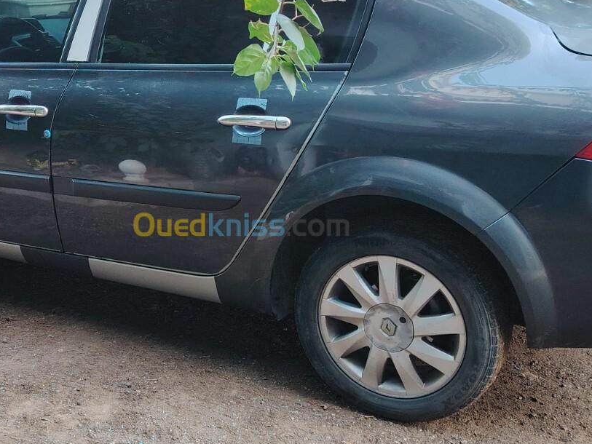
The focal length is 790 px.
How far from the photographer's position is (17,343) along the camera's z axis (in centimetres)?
335

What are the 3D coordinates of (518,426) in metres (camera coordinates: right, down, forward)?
(0.78, 0.72, 2.86)

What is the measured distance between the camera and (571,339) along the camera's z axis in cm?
254

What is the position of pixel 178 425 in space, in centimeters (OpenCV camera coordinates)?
(-41, 72, 276)

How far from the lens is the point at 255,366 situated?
3221 millimetres

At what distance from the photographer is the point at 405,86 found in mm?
2575

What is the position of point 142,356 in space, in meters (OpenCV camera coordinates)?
(-0.64, 0.56, 3.27)

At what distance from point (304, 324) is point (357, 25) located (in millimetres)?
1064

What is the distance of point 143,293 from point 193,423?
4.07ft

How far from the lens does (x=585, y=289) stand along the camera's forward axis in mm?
2454

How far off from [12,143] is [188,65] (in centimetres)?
85

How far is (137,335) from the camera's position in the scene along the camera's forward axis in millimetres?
3458

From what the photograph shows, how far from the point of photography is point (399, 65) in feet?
8.55

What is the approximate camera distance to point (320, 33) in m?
2.71

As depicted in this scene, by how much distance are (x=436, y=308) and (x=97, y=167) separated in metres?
1.37

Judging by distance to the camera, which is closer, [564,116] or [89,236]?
[564,116]

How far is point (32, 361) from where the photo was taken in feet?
10.5

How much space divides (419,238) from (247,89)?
776 millimetres

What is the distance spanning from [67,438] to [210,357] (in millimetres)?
777

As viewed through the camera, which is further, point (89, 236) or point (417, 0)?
point (89, 236)
